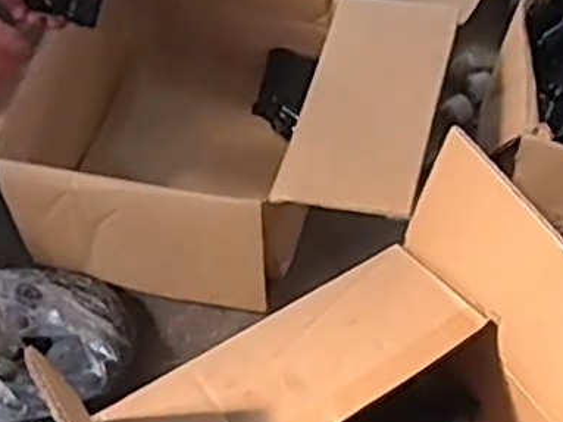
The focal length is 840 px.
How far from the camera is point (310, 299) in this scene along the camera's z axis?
2.465ft

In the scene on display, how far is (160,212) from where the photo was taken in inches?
33.74

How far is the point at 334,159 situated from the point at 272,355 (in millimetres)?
220

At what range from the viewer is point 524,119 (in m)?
0.875

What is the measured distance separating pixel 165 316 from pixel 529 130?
42.7 cm

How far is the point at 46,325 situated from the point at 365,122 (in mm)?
373

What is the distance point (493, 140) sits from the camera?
90.2 cm

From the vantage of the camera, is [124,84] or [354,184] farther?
[124,84]

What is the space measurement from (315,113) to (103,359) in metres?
0.319

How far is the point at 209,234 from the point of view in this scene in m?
0.855

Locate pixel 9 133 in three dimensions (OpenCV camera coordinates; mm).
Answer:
(-259, -71, 909)

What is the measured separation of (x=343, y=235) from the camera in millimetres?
906

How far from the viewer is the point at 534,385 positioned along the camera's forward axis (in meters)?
0.660

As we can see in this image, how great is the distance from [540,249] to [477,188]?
0.265 feet

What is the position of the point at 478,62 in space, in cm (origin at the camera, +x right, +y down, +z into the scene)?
(24.6, -18.5, 105.9)

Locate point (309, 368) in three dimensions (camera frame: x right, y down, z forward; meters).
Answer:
(0.023, 0.128, 0.688)

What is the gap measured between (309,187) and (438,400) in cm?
23.7

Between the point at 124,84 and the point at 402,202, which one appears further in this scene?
the point at 124,84

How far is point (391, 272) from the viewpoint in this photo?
745mm

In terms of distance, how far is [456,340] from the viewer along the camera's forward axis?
67.6cm
